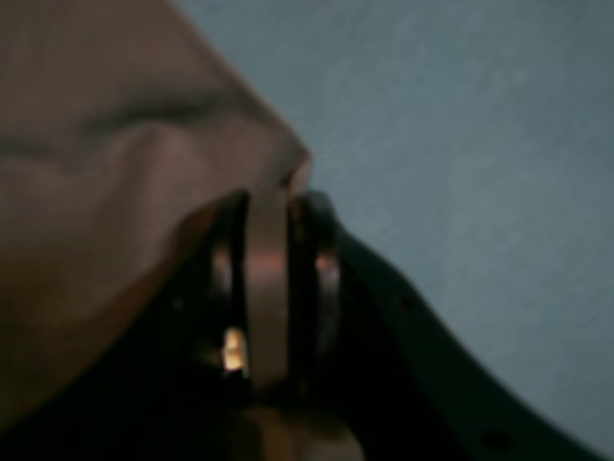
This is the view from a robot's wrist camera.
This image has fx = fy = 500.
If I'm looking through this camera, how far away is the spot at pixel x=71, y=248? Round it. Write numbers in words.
five inches
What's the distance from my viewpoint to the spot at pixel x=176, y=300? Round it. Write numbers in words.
three inches
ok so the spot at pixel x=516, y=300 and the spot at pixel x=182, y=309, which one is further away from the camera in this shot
the spot at pixel x=516, y=300
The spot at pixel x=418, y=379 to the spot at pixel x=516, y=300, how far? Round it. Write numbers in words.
two inches
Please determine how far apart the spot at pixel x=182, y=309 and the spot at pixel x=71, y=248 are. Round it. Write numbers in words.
two inches
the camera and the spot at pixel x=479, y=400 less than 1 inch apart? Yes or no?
no
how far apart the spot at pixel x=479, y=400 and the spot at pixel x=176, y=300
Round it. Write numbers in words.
two inches
